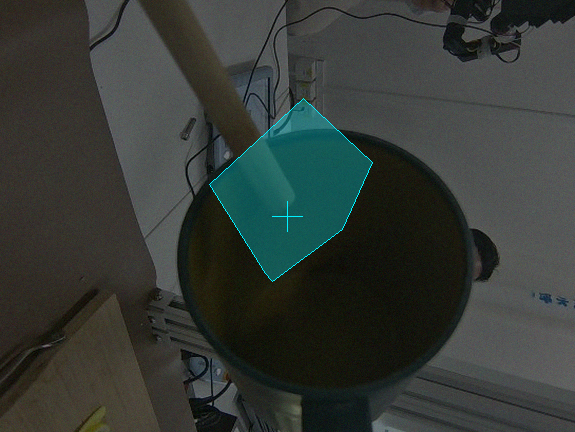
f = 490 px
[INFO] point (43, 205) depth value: 0.40 m.
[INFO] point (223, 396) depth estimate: 1.09 m.
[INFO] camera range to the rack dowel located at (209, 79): 0.12 m.
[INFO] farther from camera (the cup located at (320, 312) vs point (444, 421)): Point (444, 421).
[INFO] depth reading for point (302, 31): 1.12 m.
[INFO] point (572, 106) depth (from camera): 2.14 m.
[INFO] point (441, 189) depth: 0.13 m.
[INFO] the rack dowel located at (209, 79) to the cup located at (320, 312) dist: 0.10 m.
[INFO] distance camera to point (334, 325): 0.18 m.
